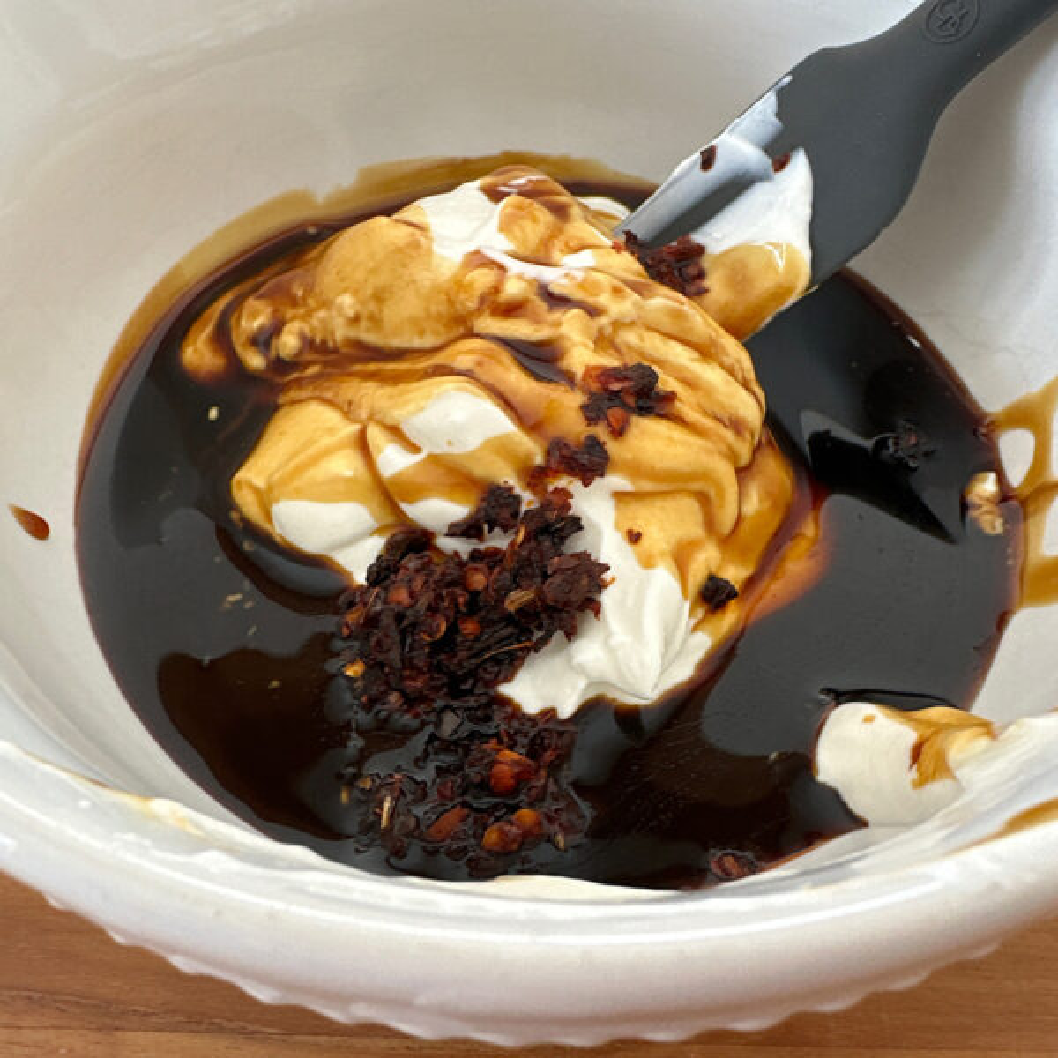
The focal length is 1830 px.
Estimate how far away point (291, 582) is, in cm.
23.6
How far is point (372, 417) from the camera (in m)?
0.234
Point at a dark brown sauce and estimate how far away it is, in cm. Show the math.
Pixel: (628, 767)
Opposite edges: (92, 612), (1009, 591)
Size in pixels = sqrt((1009 - 92)^2 + (612 - 591)^2) = 917 px
True size ≈ 11.8 cm
Depth = focal length * true size / size in pixels = 1830 * 11.8 / 917 = 23.5 cm
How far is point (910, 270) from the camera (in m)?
0.271
